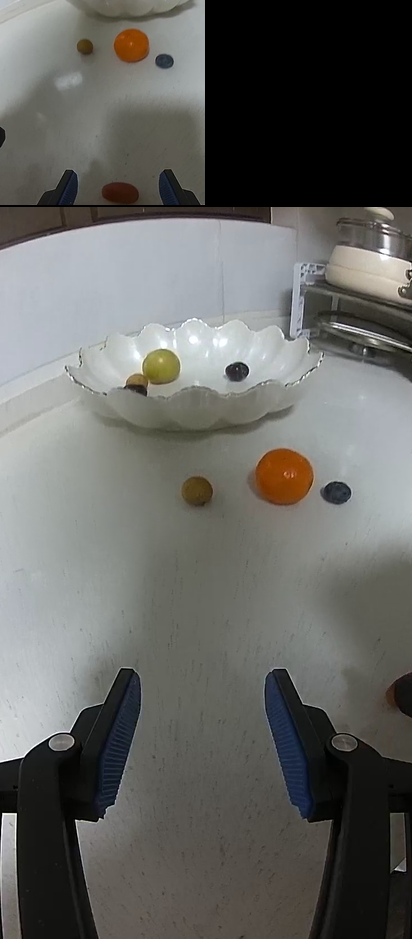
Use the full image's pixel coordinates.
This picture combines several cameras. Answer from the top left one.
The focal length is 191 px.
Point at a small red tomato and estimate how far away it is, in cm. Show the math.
Position in the image: (120, 192)
Opposite edges: (101, 193), (139, 193)
Size in the image = 139 - 101 = 38 px
Real size ≈ 3.1 cm
Depth = focal length · real size / size in the image = 191 · 3.1 / 38 = 15.6 cm
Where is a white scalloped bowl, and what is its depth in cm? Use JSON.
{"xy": [131, 3], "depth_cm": 24.2}
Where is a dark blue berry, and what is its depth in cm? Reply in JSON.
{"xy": [164, 60], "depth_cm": 22.0}
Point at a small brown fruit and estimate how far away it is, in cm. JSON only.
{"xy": [85, 46], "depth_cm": 24.8}
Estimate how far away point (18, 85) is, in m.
0.249
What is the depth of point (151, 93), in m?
0.209
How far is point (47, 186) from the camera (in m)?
0.167
